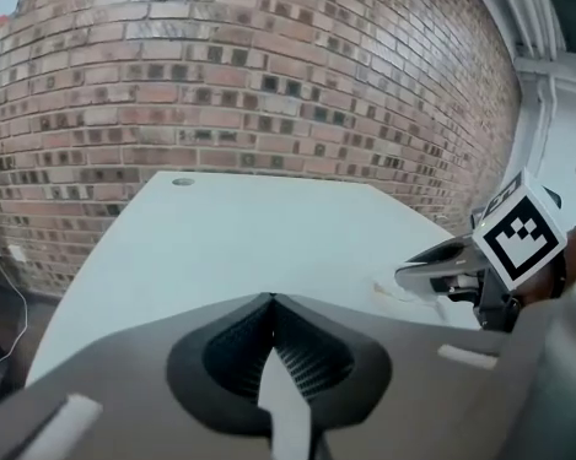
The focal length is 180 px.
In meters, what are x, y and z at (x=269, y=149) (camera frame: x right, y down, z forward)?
(-0.056, -0.257, 0.546)

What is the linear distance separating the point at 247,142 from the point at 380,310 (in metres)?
0.527

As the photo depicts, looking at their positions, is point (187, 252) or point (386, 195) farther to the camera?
point (386, 195)

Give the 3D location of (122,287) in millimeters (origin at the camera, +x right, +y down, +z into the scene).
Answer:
(-177, 70, 155)

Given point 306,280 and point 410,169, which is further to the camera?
point 410,169

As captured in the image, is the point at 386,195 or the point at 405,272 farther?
the point at 386,195

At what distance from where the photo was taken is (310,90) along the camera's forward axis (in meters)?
0.480

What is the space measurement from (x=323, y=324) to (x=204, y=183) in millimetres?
453

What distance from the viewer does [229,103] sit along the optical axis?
1.402ft

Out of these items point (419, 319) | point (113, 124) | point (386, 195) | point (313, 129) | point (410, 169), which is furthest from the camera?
point (410, 169)

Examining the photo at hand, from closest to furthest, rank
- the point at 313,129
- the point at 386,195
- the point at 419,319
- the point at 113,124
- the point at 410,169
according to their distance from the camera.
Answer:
the point at 419,319, the point at 113,124, the point at 313,129, the point at 386,195, the point at 410,169

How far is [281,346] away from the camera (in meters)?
0.104

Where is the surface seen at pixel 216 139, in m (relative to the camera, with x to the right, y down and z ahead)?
(-0.207, -0.264, 0.472)

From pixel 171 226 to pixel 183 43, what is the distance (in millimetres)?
486

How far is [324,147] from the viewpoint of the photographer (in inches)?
24.09

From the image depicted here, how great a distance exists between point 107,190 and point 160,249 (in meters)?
0.467

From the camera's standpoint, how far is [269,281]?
0.223 metres

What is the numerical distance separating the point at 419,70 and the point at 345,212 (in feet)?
2.599

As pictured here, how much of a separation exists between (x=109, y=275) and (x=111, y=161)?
18.15 inches

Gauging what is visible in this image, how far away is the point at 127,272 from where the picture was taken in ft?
0.562

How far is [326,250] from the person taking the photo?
11.74 inches

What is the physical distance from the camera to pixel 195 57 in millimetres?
321

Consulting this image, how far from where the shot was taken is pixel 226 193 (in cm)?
41.1
